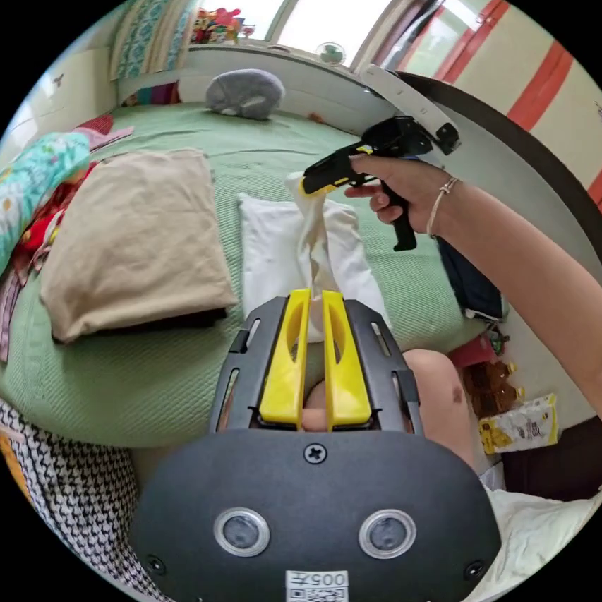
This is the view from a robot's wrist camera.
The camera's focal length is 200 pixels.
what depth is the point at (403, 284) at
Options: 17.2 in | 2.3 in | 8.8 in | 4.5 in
17.2 in
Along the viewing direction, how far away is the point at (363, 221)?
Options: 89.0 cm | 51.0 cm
51.0 cm
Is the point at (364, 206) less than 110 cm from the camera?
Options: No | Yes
Yes
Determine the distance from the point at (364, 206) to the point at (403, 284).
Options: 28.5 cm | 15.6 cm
28.5 cm
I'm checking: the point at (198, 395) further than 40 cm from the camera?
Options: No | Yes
No
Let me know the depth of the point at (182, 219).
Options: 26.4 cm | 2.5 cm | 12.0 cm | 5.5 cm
26.4 cm
